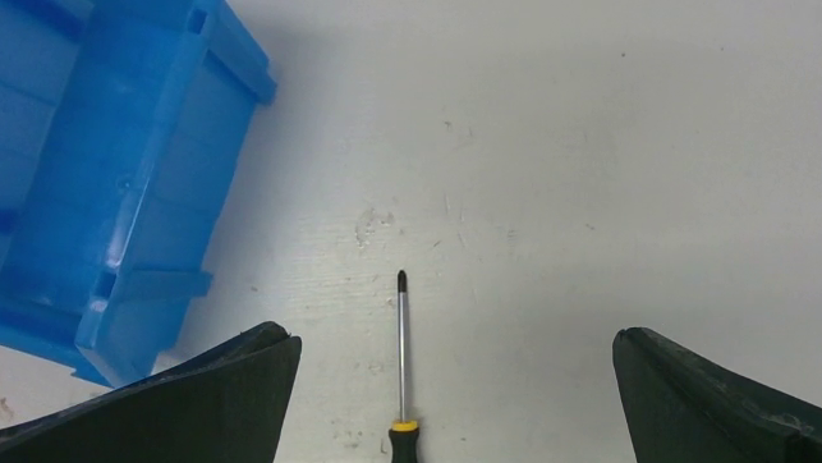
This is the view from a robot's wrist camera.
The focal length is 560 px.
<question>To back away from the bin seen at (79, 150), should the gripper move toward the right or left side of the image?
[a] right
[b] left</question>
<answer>a</answer>
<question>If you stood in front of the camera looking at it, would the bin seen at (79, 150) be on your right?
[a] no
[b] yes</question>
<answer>b</answer>
